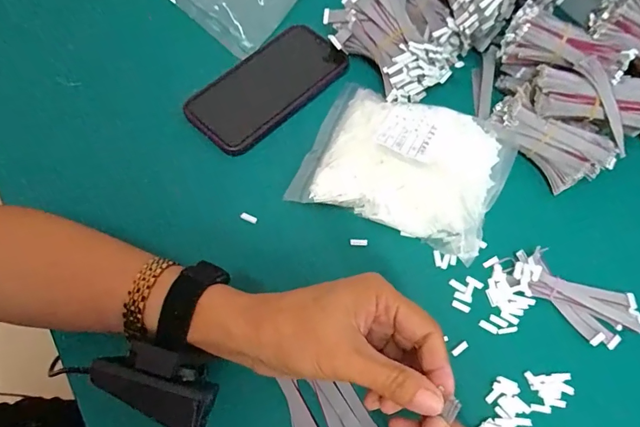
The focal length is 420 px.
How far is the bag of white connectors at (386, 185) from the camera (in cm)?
35.4
